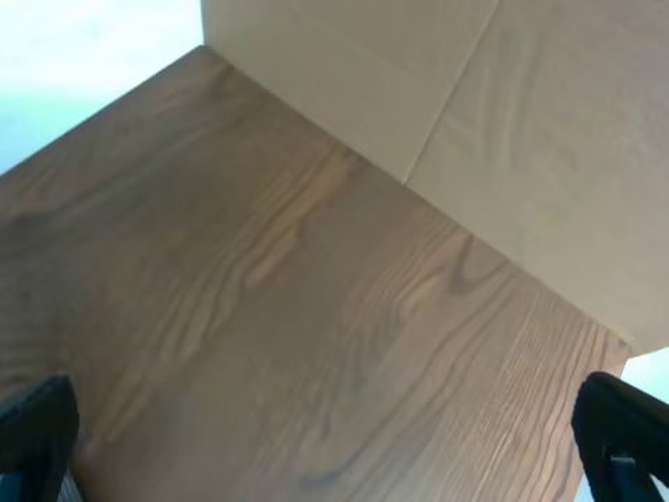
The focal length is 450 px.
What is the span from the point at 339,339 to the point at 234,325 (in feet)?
0.426

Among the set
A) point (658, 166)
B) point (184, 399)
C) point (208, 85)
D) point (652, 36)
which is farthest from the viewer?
point (208, 85)

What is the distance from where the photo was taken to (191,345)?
0.533 m

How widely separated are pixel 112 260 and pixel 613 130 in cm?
58.2

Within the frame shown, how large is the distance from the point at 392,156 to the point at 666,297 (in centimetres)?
38.7

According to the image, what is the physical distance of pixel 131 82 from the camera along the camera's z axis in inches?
26.90

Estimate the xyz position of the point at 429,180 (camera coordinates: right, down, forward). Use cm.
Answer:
(13.6, -10.1, 64.7)

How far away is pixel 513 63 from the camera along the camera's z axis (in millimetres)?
459

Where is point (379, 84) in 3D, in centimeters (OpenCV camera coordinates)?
(5.9, -21.5, 58.4)

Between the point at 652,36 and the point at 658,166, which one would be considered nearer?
the point at 652,36

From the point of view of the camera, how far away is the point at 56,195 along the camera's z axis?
1.939 ft

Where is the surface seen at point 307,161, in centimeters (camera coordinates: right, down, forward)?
(-4.1, -13.5, 67.8)

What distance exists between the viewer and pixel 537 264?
2.071 ft

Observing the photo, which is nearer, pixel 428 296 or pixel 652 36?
pixel 652 36

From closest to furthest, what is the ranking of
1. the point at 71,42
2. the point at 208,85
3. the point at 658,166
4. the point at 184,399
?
the point at 658,166
the point at 184,399
the point at 71,42
the point at 208,85

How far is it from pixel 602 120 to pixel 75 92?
25.54 inches

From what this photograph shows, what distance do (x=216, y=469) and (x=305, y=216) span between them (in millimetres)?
332

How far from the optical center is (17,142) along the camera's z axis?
1.920ft

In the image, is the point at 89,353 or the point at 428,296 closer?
the point at 89,353

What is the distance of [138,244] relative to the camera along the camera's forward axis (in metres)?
0.578

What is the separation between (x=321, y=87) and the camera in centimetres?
65.1

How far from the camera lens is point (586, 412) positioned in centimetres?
9.4

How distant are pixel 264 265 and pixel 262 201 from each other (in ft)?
0.325
